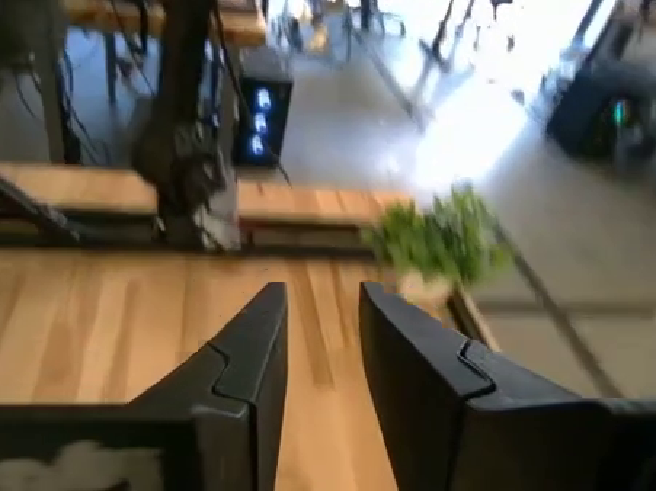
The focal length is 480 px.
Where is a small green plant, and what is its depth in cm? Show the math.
Position in the image: (438, 241)
Endpoints: (389, 264), (491, 217)
Apparent size = sqrt((491 - 389)^2 + (264 - 217)^2) = 112 px
Actual size ≈ 13.7 cm
Depth = focal length * actual size / apparent size = 480 * 13.7 / 112 = 58.7 cm
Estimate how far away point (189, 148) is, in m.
0.537
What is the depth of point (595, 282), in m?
2.155
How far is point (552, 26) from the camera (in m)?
4.319
